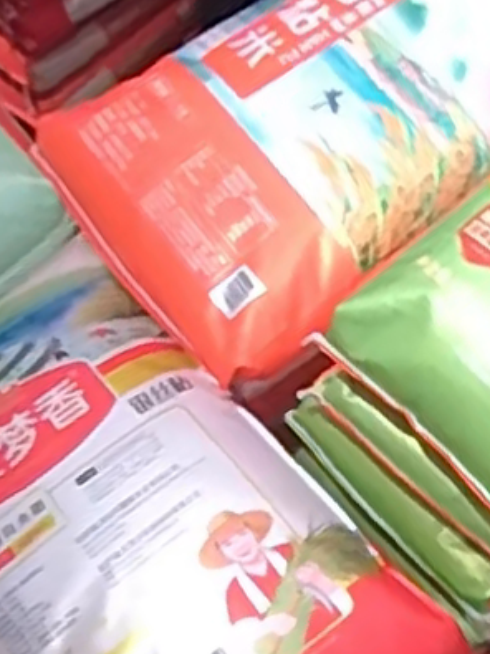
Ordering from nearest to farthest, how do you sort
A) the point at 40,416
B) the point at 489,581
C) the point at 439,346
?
the point at 439,346 < the point at 489,581 < the point at 40,416

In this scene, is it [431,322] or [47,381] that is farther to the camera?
[47,381]

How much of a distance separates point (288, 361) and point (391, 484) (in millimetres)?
159

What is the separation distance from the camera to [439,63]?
1.01 metres

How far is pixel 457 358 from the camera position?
2.378 ft

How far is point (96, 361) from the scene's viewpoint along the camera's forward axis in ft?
3.15

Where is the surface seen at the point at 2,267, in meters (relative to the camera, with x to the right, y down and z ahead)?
(-0.257, -0.058, 1.109)

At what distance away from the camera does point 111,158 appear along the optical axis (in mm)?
1050

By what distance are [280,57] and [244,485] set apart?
44.7 centimetres

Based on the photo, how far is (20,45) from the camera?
162.2 cm

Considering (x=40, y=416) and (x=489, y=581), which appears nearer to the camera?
(x=489, y=581)

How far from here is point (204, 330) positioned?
3.220 feet

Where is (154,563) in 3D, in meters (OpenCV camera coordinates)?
(-0.080, 0.208, 0.842)

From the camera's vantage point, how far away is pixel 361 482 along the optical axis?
913 mm

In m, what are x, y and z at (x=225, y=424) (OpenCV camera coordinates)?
(-0.018, 0.092, 0.911)

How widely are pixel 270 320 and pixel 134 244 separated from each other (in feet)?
0.59

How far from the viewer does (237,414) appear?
92.9cm

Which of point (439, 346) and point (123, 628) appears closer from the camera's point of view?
point (439, 346)

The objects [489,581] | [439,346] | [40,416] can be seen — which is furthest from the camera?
[40,416]

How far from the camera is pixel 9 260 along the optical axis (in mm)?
1111

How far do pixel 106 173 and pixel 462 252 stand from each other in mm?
428

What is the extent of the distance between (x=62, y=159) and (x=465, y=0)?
44.8 centimetres

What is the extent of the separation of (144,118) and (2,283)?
236 mm
